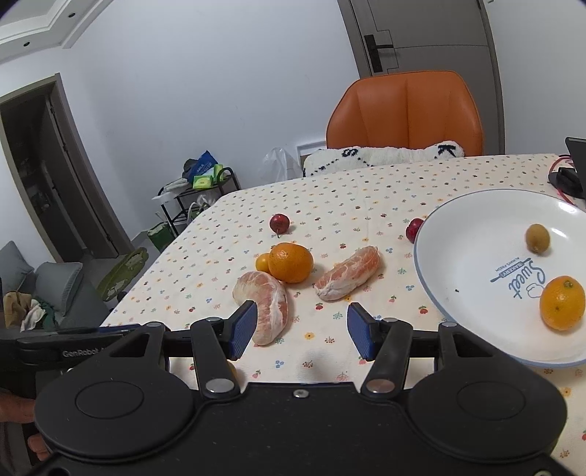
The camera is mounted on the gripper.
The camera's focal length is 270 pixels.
Would you need to subtract from the small brownish-green fruit located at (536, 235)'s x-coordinate to reach the centre's x?
Answer:
Yes.
To centre the white plate located at (471, 248) by trimming the frame, which side should I trim, left or right?
Answer:
Left.
Copying the photo's arrangement of the peeled pomelo segment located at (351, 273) and the small brownish-green fruit located at (536, 235) onto a shelf, which side would the peeled pomelo segment occupy, left or right?
Answer:
Left.
